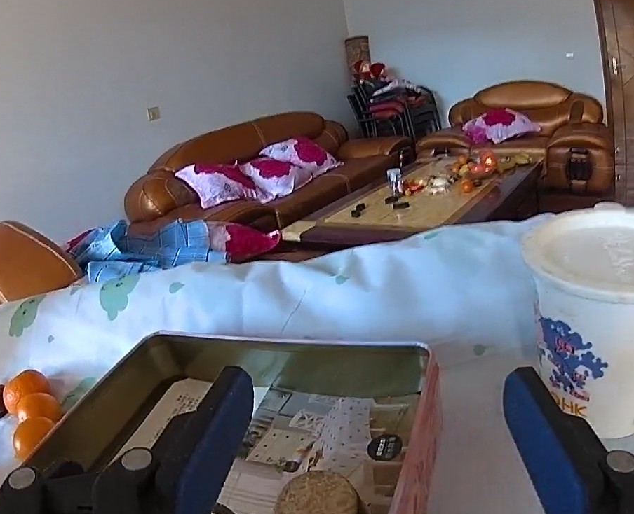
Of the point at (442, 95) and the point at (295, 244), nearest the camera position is the point at (295, 244).
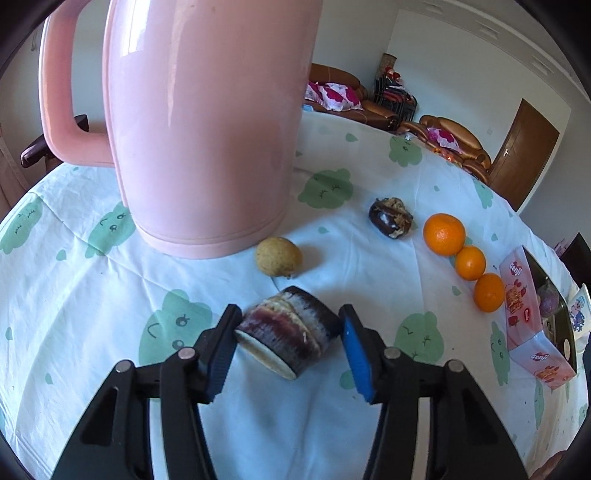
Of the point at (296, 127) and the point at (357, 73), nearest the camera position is the point at (296, 127).
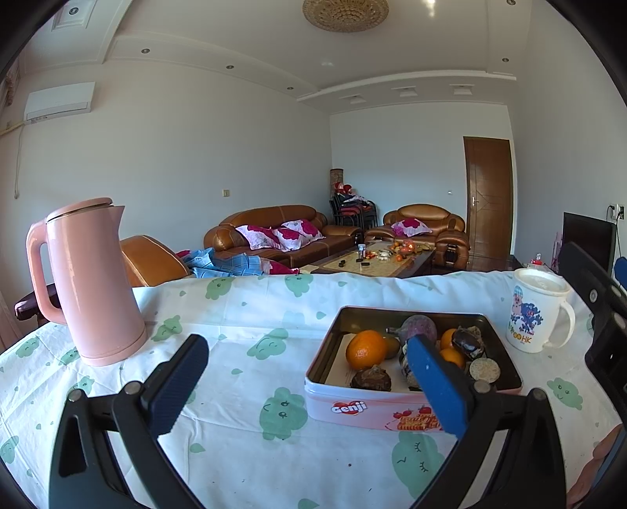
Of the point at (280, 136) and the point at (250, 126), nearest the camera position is the point at (250, 126).
